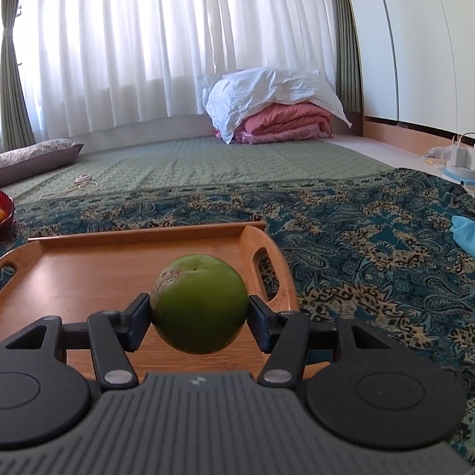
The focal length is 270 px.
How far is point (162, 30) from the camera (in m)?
1.311
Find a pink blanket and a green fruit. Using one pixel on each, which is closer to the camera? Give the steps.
Pink blanket: pixel (280, 122), depth ≈ 120.4 cm
Green fruit: pixel (199, 300), depth ≈ 11.7 cm
Comparison: 11.7 < 120.4
Closer to the camera: green fruit
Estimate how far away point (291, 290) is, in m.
0.218
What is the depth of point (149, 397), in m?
0.050
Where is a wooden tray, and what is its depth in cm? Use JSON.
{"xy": [75, 276], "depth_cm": 31.8}
